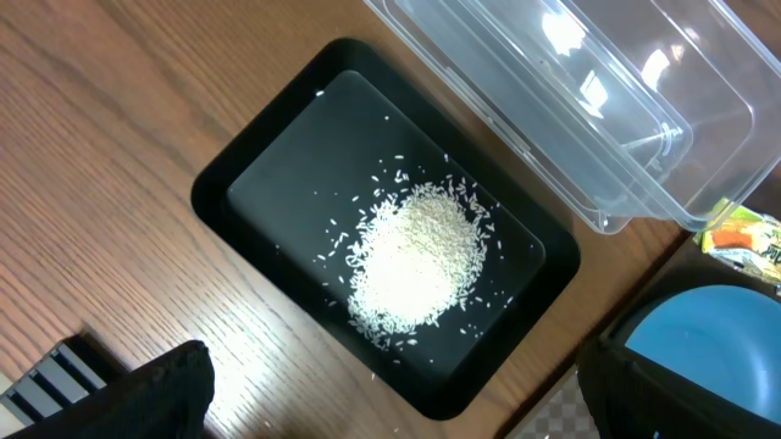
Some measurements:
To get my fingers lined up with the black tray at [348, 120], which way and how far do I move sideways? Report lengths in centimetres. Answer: Left by 3.9 cm
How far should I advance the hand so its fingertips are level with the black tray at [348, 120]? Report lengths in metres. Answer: 0.281 m
